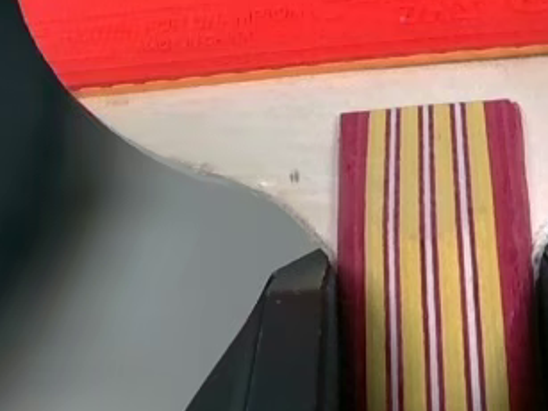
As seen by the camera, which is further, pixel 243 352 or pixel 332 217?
pixel 332 217

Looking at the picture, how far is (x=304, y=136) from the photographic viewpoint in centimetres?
10.2

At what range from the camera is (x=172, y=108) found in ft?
0.363

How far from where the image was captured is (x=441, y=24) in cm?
10.2

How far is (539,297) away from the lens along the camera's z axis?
8.1 centimetres

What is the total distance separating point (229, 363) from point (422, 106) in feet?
0.159

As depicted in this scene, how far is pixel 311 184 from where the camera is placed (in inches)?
3.85

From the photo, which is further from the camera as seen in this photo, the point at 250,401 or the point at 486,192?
the point at 486,192

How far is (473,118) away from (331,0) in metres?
0.031

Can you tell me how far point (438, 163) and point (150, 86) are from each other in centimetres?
4.8

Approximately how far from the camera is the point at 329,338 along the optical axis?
0.073 m

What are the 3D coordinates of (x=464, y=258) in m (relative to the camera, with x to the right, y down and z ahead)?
(0.022, 0.006, 0.081)

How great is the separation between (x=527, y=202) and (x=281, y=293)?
34mm

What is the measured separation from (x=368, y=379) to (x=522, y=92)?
0.046 metres

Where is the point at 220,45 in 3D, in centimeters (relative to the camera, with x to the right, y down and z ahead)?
(-0.8, -2.5, 11.2)

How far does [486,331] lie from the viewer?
0.251ft

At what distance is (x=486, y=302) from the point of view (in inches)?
3.07

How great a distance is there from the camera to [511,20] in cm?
9.9

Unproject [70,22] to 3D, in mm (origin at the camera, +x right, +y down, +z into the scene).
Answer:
(-33, -30, 120)

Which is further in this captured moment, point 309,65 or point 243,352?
point 309,65

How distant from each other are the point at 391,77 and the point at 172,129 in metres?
0.034
